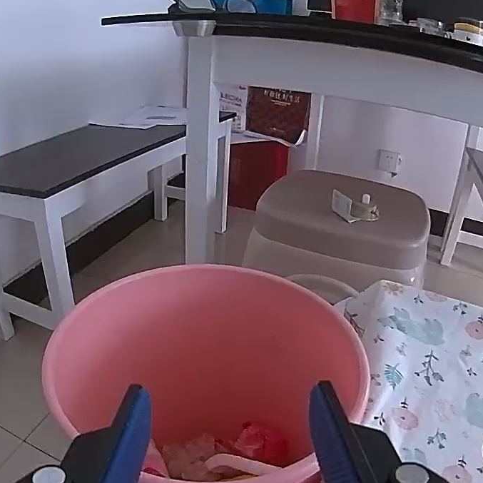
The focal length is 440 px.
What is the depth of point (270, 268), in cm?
65.9
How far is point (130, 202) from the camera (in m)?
1.582
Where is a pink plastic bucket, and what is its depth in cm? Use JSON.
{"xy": [226, 348], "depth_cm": 39.4}
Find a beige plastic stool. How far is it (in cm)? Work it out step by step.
Position in the image: (297, 232)
Endpoints: (255, 214), (427, 247)
Size in pixels = √((427 − 255)² + (247 − 214)²) = 175 px
Physical size ≈ 26.1 cm
Depth = focal length × physical size / size in pixels = 440 × 26.1 / 175 = 65.6 cm
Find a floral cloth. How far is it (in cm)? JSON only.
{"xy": [456, 371], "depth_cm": 33.9}
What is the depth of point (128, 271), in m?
1.403
